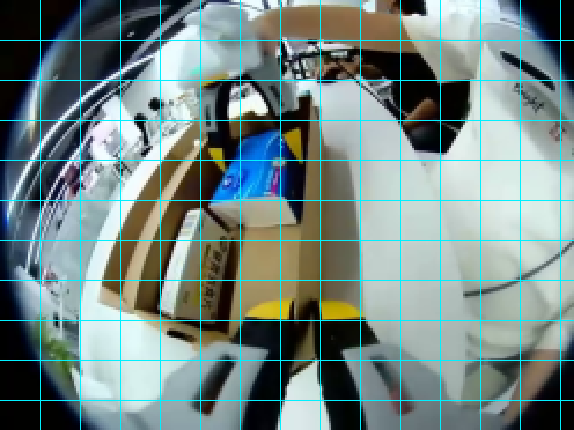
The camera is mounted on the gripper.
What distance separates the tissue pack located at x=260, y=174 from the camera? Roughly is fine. 8 inches
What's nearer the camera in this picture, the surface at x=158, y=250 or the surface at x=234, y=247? The surface at x=158, y=250
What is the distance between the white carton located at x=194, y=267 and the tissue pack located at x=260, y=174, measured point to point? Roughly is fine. 5 inches
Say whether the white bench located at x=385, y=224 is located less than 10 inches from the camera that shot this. Yes
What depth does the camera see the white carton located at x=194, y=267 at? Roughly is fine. 7 inches
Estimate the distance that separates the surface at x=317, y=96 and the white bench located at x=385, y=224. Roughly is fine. 17 inches
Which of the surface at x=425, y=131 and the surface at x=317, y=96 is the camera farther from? The surface at x=425, y=131
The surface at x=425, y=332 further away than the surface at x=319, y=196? No
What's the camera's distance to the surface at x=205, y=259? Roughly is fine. 7 inches
